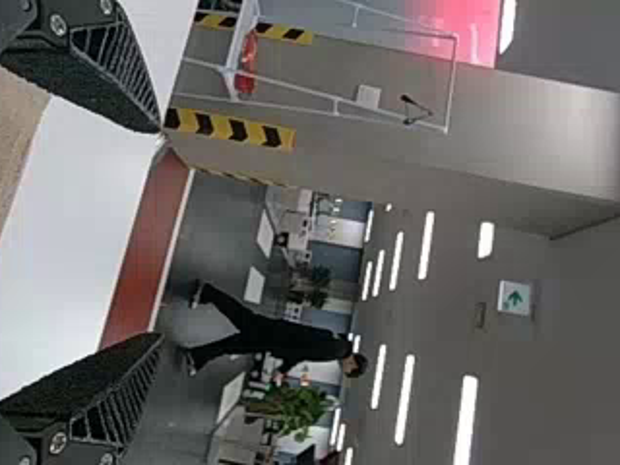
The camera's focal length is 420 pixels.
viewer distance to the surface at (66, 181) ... 441mm
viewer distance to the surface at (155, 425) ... 3509mm
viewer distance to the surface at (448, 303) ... 5133mm
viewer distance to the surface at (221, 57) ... 2398mm
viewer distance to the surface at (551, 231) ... 2878mm
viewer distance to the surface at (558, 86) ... 2358mm
